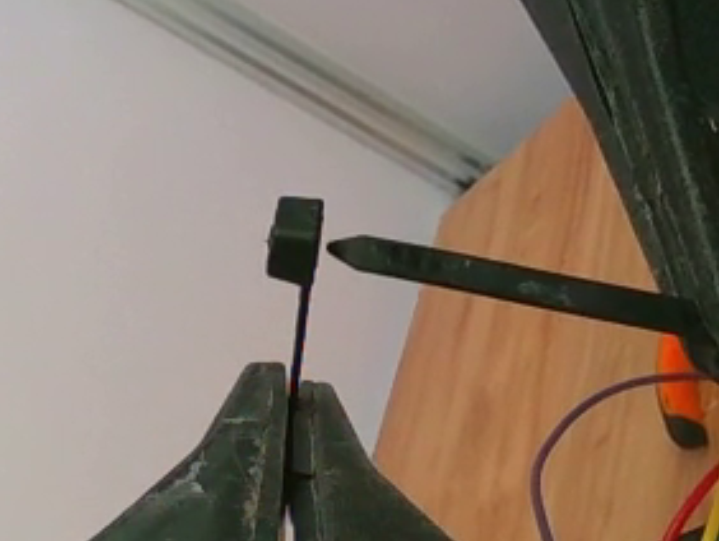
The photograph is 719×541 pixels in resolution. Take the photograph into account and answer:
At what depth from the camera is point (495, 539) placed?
486mm

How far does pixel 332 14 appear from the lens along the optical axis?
2.605 feet

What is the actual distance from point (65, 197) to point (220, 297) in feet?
0.435

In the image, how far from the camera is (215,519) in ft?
0.293

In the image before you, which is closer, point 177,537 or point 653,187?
point 177,537

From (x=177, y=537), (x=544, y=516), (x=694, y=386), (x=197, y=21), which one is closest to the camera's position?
(x=177, y=537)

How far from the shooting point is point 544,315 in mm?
561

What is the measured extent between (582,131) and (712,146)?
1.768 feet

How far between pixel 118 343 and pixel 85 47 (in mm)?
249

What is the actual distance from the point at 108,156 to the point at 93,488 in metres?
0.251

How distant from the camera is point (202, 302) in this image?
2.349ft

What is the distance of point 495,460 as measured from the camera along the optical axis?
526 millimetres

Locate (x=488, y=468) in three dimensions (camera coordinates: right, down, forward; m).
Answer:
(0.067, 0.104, 0.530)

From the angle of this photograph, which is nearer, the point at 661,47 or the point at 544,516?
the point at 661,47

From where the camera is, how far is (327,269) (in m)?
0.776

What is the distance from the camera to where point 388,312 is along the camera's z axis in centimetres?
77.8

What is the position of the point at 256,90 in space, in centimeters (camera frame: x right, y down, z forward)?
(-8.7, -15.0, 82.7)
